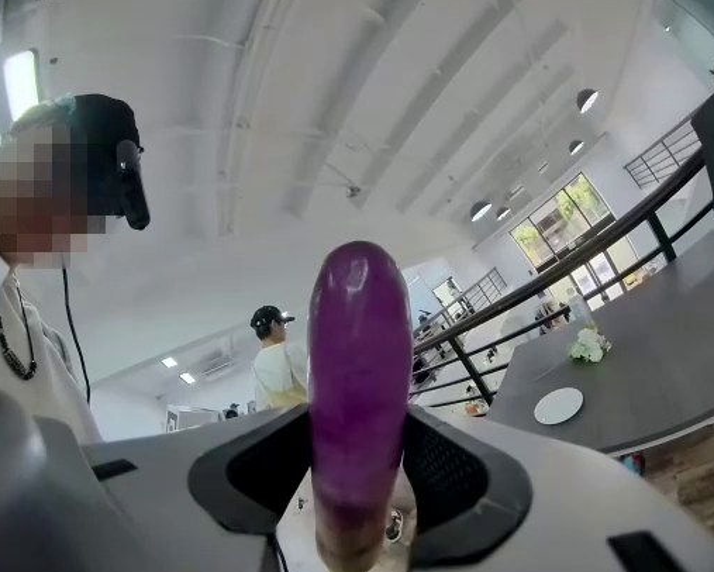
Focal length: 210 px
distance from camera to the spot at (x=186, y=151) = 1.55 m
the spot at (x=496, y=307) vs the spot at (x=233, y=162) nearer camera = the spot at (x=496, y=307)
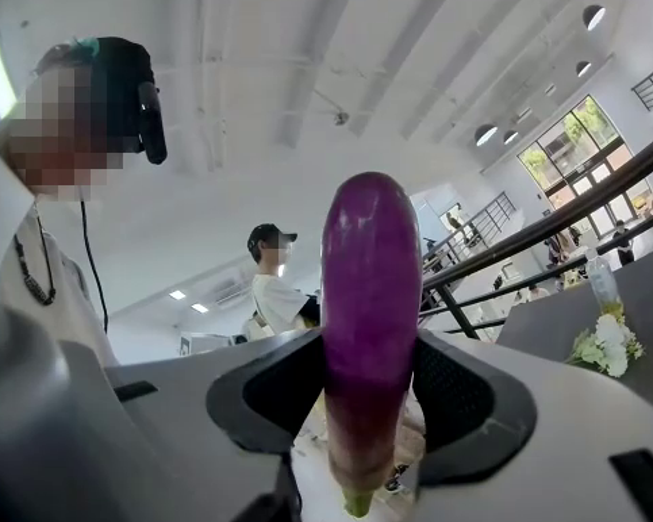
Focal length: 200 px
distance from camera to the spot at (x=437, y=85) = 2.78 m
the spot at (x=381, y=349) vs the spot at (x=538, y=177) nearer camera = the spot at (x=381, y=349)
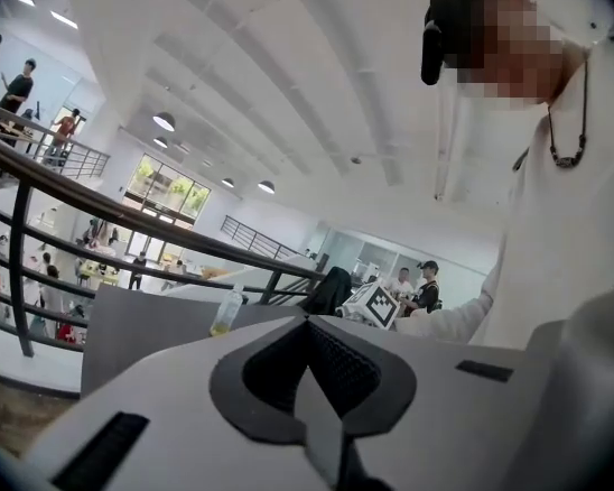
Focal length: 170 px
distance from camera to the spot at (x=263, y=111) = 3.27 m
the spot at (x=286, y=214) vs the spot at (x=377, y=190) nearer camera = the spot at (x=377, y=190)
